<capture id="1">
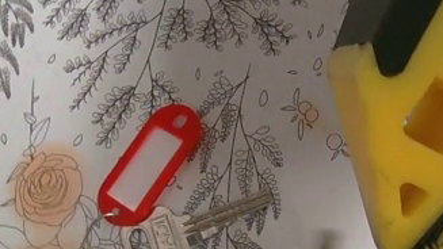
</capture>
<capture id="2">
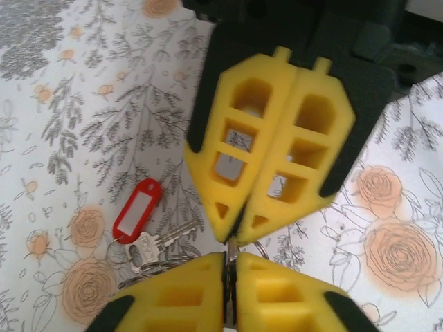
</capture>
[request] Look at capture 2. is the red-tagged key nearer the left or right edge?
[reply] left
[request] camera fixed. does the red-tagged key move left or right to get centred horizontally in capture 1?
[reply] right
